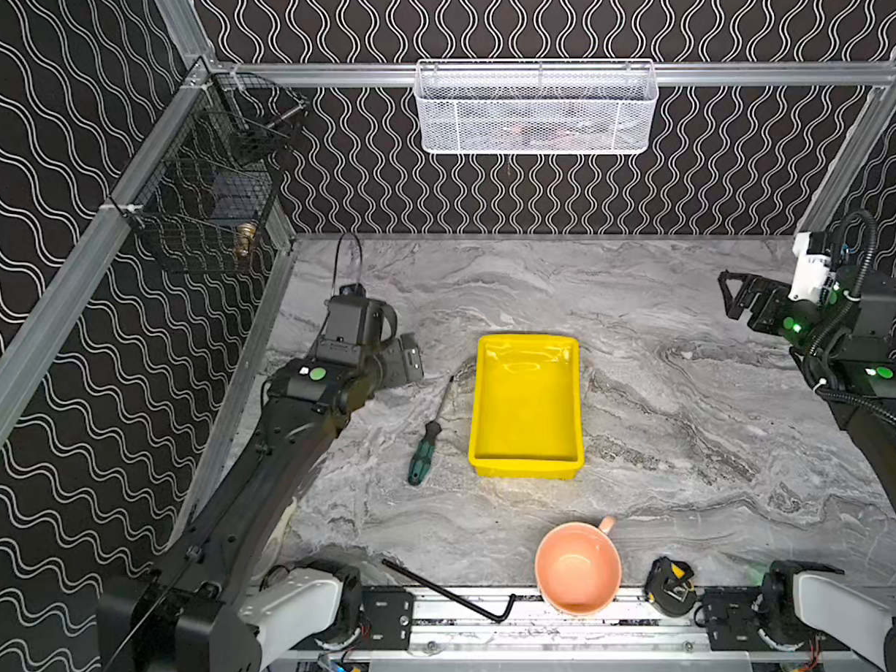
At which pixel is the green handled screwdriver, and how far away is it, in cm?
(422, 458), 88.4 cm
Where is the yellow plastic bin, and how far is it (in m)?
(528, 391), 0.984 m
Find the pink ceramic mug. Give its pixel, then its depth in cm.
(579, 563), 80.0 cm
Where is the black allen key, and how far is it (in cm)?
(498, 619), 76.3 cm
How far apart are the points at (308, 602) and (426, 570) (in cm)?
25.5
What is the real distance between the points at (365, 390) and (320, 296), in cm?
59.3
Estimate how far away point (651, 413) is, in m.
0.96
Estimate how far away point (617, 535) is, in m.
0.84
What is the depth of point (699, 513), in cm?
85.7
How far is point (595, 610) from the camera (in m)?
0.71
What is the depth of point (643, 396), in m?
0.98
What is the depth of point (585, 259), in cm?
120.1
